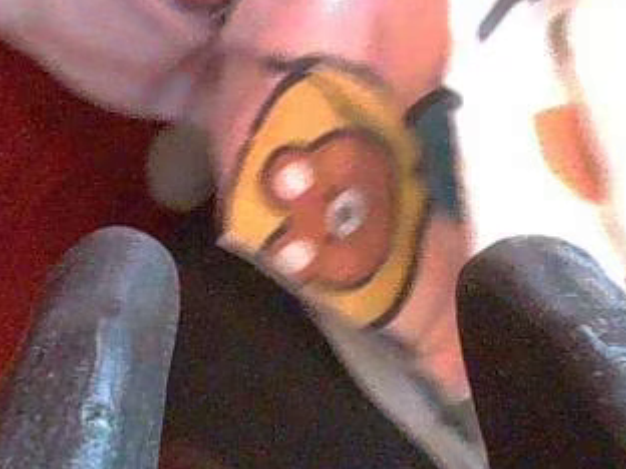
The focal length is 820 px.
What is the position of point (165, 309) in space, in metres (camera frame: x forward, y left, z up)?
(0.087, 0.016, -0.008)

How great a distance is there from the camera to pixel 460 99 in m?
0.20

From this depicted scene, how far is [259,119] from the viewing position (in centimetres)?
23.6

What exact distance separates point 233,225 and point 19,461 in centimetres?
17.7

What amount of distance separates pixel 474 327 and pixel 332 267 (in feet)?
0.47

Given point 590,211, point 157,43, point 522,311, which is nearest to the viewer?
point 522,311

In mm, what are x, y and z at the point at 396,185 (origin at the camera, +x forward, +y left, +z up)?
(235, -23, 14)

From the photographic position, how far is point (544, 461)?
7.9 centimetres

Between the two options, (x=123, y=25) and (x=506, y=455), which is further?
(x=123, y=25)

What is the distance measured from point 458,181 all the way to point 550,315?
0.432 ft

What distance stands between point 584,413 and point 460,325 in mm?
33

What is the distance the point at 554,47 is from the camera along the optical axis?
0.680ft

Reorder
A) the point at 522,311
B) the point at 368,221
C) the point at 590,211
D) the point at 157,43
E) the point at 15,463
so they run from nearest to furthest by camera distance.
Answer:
the point at 15,463, the point at 522,311, the point at 590,211, the point at 368,221, the point at 157,43

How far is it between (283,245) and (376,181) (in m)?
0.03

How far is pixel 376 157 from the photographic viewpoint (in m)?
0.23

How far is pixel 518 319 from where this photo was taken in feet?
0.27

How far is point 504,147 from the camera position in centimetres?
20.2

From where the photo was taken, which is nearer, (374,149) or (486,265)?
(486,265)

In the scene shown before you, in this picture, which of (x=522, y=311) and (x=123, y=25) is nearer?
(x=522, y=311)

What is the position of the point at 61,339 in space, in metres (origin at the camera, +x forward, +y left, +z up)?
(0.071, 0.023, -0.009)

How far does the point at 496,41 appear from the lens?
0.21m

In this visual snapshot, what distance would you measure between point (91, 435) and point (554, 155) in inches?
6.53

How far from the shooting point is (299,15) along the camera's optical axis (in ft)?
0.78
